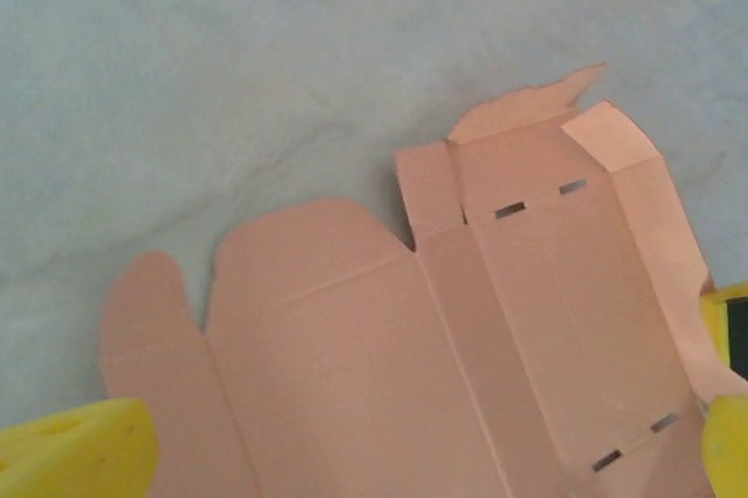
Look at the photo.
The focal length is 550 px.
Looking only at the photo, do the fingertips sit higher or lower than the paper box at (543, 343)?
lower
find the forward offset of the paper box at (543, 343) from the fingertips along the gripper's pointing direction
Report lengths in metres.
0.164 metres
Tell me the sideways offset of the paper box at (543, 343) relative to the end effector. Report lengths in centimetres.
right by 6.3 centimetres
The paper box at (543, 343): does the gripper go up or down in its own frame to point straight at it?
down
